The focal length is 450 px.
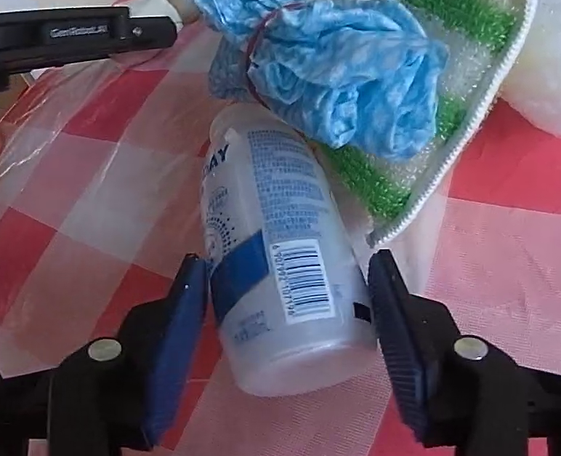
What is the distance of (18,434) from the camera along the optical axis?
2.75 inches

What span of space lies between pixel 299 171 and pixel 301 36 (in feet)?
0.125

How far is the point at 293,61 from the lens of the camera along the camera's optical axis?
10.3cm

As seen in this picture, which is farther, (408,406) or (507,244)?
(507,244)

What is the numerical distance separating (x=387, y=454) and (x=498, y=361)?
0.175 feet

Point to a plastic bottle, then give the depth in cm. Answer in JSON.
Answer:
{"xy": [280, 244], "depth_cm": 10.9}

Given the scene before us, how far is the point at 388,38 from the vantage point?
0.093 meters

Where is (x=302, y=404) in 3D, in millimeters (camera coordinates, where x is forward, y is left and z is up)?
(128, -6, -54)

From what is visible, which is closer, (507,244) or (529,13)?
(529,13)

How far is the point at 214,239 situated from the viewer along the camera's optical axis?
0.120m

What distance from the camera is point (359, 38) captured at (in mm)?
94

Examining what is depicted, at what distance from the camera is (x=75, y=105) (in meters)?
0.260

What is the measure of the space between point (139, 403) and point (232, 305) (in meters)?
0.037

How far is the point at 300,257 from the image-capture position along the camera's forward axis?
10.7cm

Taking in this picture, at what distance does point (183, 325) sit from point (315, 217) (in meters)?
0.044

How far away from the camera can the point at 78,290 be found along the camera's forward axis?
6.93 inches

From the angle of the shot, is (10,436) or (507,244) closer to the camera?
(10,436)

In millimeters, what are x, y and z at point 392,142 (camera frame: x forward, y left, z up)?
(96, -25, 19)
